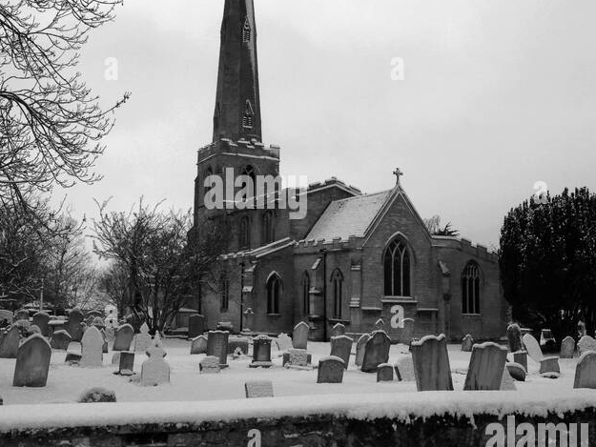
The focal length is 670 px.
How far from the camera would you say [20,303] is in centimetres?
3404

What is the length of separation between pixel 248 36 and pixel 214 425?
38.5 meters

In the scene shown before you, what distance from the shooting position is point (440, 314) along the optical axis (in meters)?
34.6

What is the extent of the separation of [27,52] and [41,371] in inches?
218

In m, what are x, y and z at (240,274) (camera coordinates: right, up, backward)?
(-3.24, -2.83, -37.03)

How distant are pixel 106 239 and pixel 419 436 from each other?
28.8 metres

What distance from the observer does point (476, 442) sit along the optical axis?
669cm

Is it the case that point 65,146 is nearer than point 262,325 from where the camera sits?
Yes

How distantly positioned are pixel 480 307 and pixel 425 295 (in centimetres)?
401

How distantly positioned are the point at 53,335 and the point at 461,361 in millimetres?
12492

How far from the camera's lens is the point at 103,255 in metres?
33.7

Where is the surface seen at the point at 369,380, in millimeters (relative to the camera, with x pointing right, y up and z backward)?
(1573, -3526, -14995)

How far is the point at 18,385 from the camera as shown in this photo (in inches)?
458

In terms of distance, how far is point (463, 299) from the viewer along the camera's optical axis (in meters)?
36.9

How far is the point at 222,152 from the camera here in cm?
3974

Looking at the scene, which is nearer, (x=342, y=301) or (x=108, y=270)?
(x=342, y=301)

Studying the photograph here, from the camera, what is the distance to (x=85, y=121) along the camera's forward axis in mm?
10858

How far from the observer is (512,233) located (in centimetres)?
3112

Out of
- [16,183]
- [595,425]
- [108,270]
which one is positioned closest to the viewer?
[595,425]

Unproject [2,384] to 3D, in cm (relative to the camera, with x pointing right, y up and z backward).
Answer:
(-548, -299, -1198)

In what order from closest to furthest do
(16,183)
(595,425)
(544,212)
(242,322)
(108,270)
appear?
(595,425) → (16,183) → (544,212) → (242,322) → (108,270)

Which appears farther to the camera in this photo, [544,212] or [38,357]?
[544,212]

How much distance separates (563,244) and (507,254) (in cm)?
291
